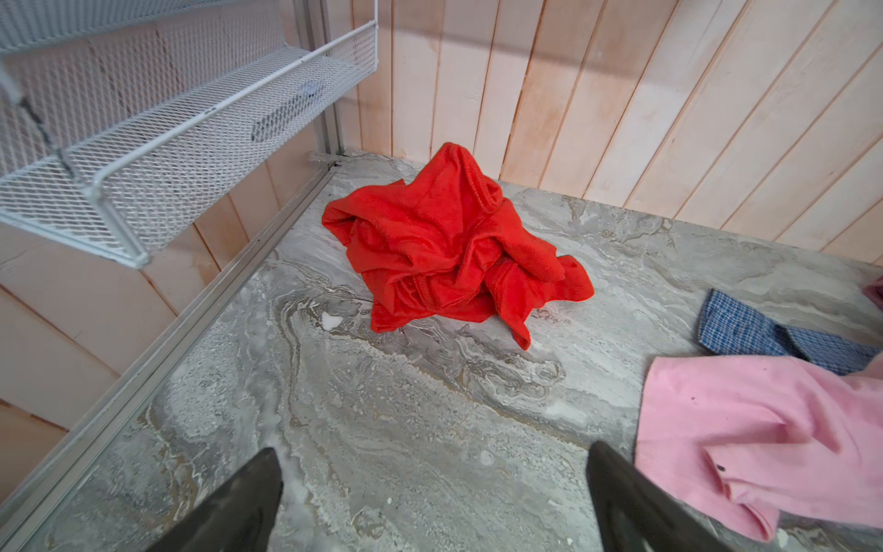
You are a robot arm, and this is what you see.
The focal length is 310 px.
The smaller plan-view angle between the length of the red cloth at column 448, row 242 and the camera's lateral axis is 17 degrees.
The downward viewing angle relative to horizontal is 47 degrees.
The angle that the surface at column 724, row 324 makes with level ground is 4 degrees.
